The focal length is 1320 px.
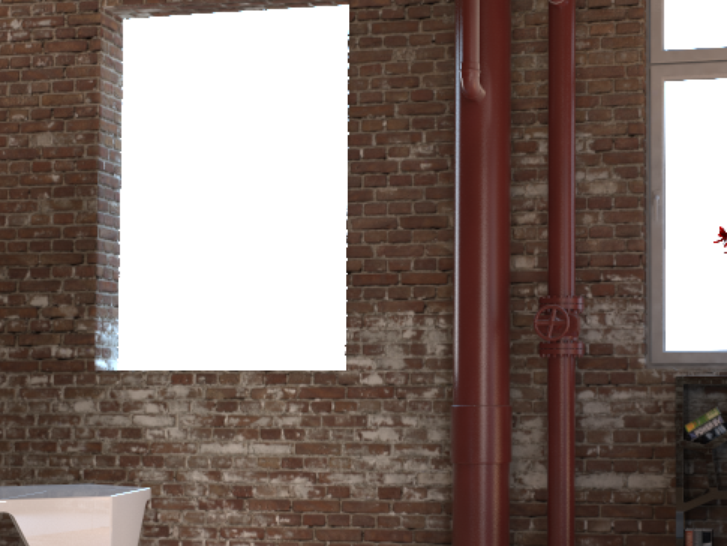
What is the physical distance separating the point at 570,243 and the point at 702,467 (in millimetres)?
1155

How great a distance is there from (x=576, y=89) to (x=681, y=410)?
1576 mm

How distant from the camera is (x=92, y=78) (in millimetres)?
6828

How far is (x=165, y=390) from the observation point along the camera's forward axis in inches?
258

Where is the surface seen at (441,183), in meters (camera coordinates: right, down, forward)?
(0.37, -0.42, 6.21)

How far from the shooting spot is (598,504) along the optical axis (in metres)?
5.85

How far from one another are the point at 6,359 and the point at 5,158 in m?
1.01

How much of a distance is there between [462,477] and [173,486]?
5.07ft

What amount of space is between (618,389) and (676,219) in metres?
0.82

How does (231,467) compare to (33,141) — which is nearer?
(231,467)

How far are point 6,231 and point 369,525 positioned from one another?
2385 mm

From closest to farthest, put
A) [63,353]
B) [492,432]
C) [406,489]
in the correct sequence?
[492,432] → [406,489] → [63,353]

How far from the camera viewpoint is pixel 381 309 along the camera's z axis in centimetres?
624

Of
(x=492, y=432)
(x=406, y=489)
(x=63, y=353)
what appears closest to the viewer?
(x=492, y=432)

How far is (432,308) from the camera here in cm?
617

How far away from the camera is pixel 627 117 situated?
595 cm

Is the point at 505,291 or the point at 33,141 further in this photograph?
the point at 33,141

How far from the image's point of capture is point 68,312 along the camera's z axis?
22.2ft

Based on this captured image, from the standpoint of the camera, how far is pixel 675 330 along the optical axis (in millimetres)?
5892

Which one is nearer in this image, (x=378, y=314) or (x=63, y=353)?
(x=378, y=314)

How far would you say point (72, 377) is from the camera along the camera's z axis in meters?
6.72

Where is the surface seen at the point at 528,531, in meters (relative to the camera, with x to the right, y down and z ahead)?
(0.76, 1.18, 5.94)

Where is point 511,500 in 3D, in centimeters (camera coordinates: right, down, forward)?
(68, 104, 597)
